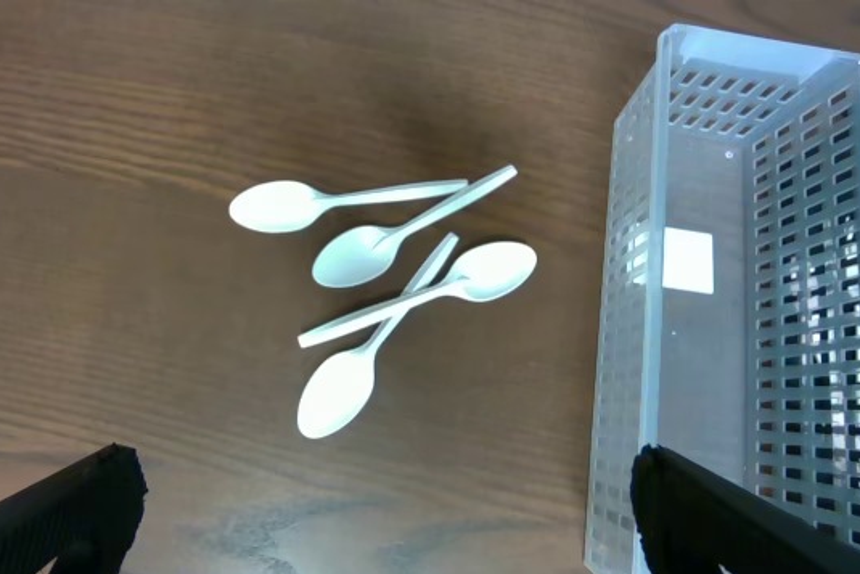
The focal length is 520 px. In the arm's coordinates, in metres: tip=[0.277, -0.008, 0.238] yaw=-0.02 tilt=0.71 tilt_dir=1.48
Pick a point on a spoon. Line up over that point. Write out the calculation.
Spoon: pixel (357, 254)
Going straight down, the gripper lands at: (354, 438)
Gap right in the picture ≈ 0.000 m
Gap up in the picture ≈ 0.120 m
Picture right, in the arm's axes = (cos(yaw), sin(yaw)) = (cos(-0.02), sin(-0.02)) = (1.000, -0.020)
Picture up, in the arm's axes = (-sin(yaw), cos(yaw)) = (0.020, 1.000)
Move = gap right × picture right + gap up × picture up = 0.000 × (1.000, -0.020) + 0.120 × (0.020, 1.000) = (0.002, 0.120) m
Goal = tip + move = (0.277, -0.008) + (0.002, 0.120) = (0.279, 0.112) m
Distance to move = √(0.002² + 0.120²) = 0.120 m
Lined up before moving (within 0.02 m)? 0.120 ≥ 0.02, so no
